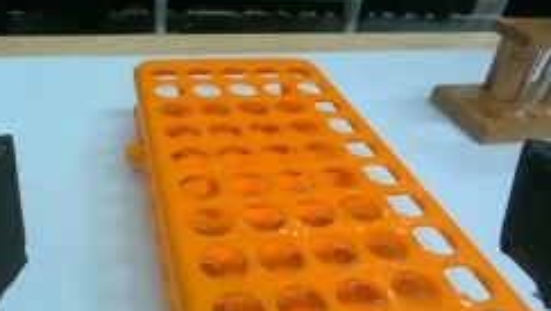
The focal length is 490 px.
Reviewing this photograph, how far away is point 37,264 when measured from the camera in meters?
0.227

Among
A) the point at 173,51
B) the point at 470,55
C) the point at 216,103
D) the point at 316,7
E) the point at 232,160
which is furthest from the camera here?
the point at 316,7

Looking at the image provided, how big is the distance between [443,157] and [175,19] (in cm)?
196.5

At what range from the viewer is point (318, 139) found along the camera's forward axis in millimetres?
264

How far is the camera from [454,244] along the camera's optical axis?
21.6 cm

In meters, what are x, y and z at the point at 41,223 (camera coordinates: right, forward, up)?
(-0.123, 0.249, -0.036)

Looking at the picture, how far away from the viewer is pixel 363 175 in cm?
24.3

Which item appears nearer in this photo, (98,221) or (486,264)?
(486,264)

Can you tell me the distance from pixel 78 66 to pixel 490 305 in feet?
1.120

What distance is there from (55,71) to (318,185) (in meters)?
0.264

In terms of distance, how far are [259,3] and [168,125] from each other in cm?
216.2

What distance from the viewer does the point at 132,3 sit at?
2.147 metres

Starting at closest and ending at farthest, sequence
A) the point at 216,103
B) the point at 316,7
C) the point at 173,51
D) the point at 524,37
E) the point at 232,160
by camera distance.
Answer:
1. the point at 232,160
2. the point at 216,103
3. the point at 524,37
4. the point at 173,51
5. the point at 316,7

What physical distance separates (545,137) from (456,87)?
7.5cm

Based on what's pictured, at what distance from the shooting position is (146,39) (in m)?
0.507

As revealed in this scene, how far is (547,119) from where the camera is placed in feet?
1.324

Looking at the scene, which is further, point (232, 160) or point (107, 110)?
point (107, 110)

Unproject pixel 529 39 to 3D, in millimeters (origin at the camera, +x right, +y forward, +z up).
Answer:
(165, 341, 76)

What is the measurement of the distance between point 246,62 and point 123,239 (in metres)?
0.148

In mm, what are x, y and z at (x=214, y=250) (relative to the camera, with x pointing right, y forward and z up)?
(-24, 189, -36)

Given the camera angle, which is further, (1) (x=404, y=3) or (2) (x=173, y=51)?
(1) (x=404, y=3)

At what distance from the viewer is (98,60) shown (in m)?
0.410

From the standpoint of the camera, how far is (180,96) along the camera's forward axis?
282 mm
